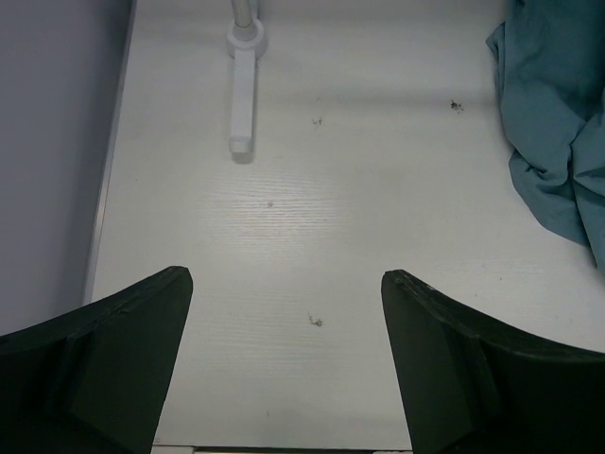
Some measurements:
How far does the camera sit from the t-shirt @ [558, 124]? 0.45 metres.
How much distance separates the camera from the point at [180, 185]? 0.50 metres.
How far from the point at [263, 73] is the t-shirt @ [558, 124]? 0.40 metres.
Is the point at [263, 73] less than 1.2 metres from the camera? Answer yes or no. Yes.
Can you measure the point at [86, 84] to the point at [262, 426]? 0.50 metres.
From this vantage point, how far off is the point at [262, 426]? 0.42 metres.
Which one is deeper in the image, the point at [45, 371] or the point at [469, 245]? The point at [469, 245].
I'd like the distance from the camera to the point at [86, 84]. 0.50 metres.
